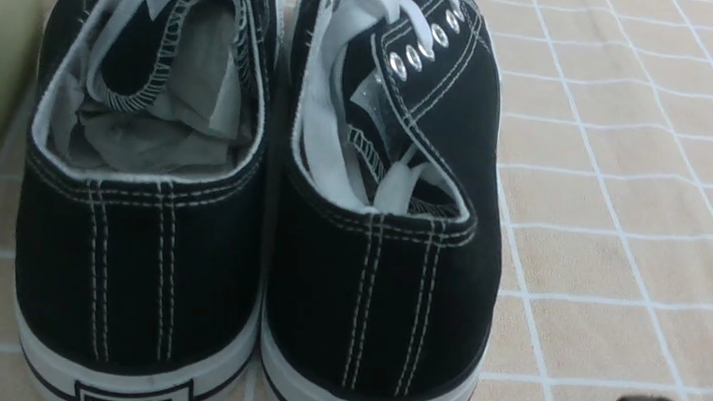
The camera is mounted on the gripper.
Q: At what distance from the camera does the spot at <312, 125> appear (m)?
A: 0.222 m
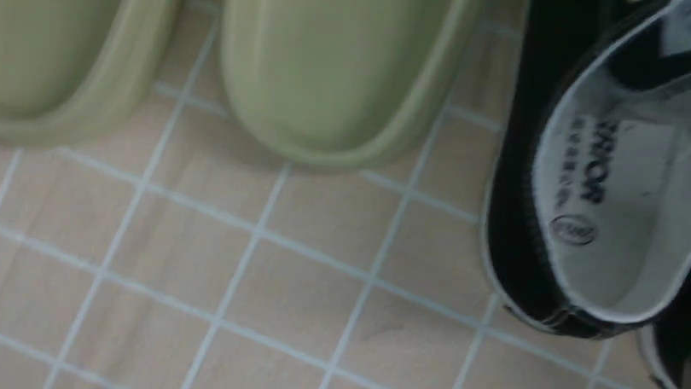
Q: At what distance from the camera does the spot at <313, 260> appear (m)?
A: 0.310 m
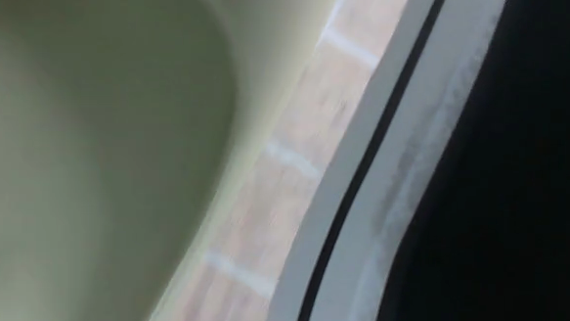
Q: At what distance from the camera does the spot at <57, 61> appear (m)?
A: 0.248 m
